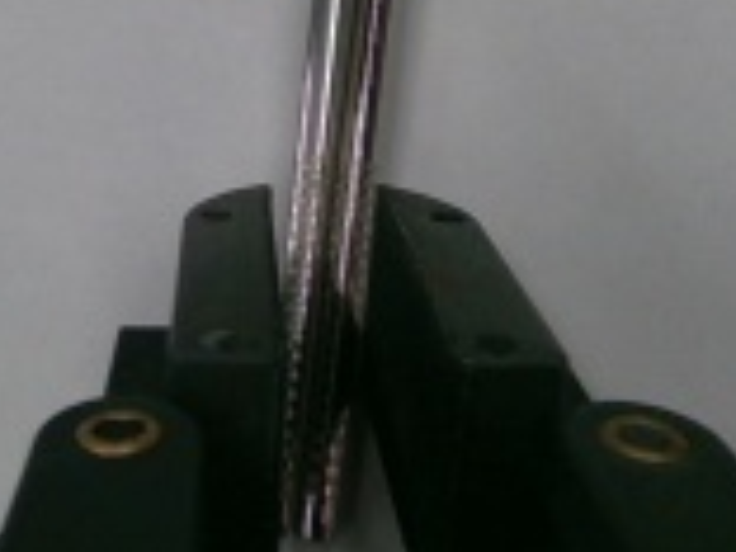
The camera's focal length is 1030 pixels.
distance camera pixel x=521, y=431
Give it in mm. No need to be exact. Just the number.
71

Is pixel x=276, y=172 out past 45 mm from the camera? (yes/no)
Yes.

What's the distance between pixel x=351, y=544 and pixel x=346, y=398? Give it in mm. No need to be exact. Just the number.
14

